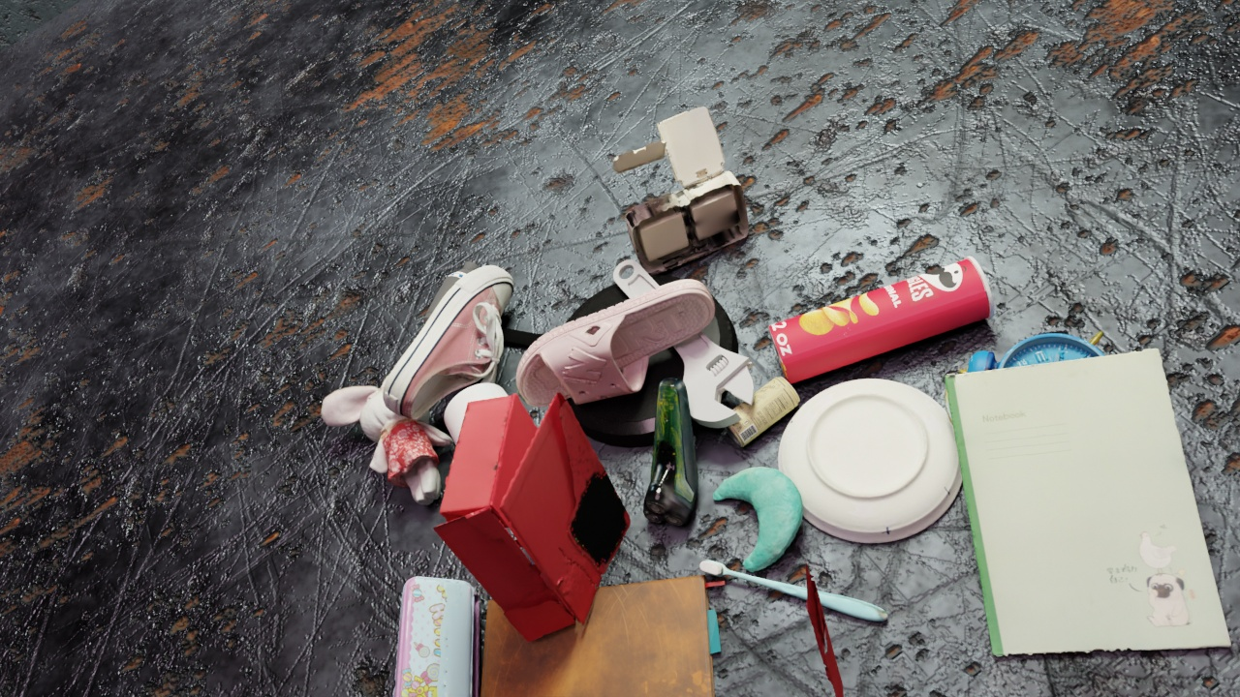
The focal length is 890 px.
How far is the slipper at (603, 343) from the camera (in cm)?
95.7
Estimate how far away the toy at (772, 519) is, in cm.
89.0
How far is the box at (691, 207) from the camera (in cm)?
105.4
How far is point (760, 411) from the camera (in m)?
0.929
